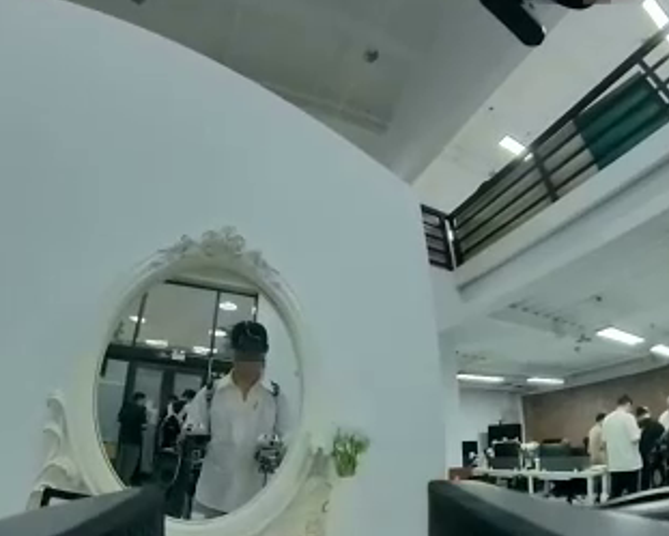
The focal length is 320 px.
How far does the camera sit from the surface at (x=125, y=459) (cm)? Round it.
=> From where the picture was taken, the surface at (x=125, y=459) is about 51 centimeters away.
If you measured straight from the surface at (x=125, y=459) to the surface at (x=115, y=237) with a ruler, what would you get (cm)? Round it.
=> A string stretched from the surface at (x=125, y=459) to the surface at (x=115, y=237) would measure 51 centimeters.
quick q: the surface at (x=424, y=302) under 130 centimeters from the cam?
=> Yes.
